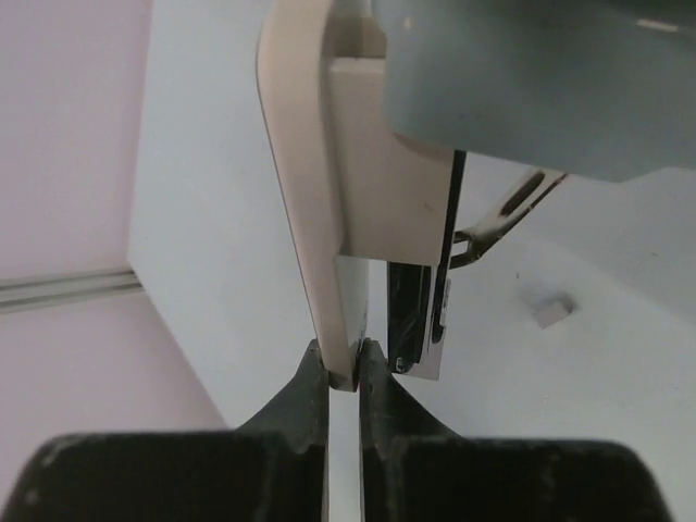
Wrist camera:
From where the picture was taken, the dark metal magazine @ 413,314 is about 11 cm away.
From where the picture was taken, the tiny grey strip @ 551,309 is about 19 cm away.
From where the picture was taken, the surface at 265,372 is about 37 cm away.
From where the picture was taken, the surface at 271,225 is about 33 cm away.
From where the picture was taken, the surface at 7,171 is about 48 cm away.
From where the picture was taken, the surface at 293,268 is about 32 cm away.
